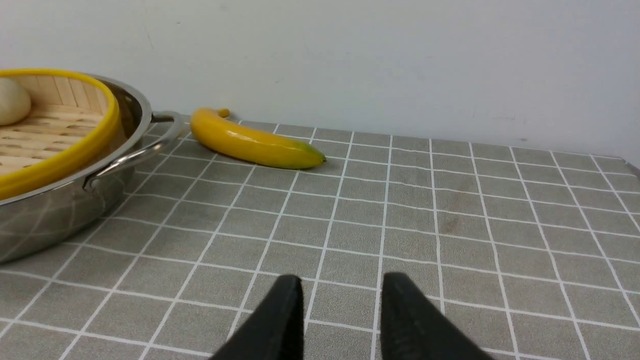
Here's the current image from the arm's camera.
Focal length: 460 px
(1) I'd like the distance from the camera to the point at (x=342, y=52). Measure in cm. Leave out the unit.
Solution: 52.0
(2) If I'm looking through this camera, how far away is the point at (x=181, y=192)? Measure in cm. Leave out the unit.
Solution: 44.7
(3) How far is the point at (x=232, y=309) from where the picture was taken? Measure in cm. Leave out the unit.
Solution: 32.2
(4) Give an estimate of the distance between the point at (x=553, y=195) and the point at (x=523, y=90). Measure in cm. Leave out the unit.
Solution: 13.2
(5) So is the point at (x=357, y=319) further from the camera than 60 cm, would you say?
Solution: no
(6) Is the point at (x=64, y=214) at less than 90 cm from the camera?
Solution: yes
